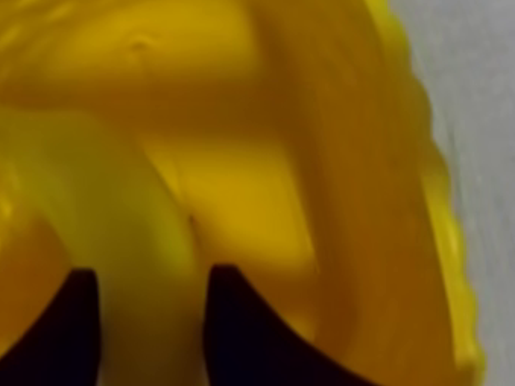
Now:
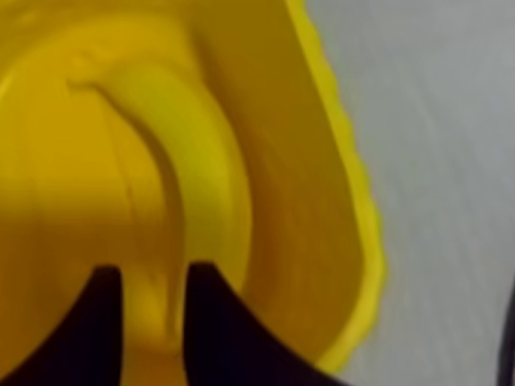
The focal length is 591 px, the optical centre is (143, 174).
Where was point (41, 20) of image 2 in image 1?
[78, 10]
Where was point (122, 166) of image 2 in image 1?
[185, 178]
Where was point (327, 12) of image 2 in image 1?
out of view
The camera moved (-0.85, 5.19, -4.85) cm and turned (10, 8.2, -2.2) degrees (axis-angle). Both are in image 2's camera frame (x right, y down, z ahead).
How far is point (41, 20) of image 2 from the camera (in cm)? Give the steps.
Match in image 1: (78, 10)
Lens distortion: too large to triangulate
Depth ≈ 30.0 cm
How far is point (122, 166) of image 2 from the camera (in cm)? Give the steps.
Match in image 1: (185, 178)
Lens distortion: small
Corrected for the turn = (185, 178) rotated by (-10, -8.2, 2.2) degrees = (98, 283)
Shift in y = 283 - 166 = 117 px
Pixels from centre = 283 - 174 = 109 px
Depth = (focal length * move down - pixels from centre * move ahead) / shift = (591 * 5.19 - 109 * (-4.85)) / 117 = (3067.29 - (-528.65)) / 117 = 3595.94 / 117 = 30.7 cm
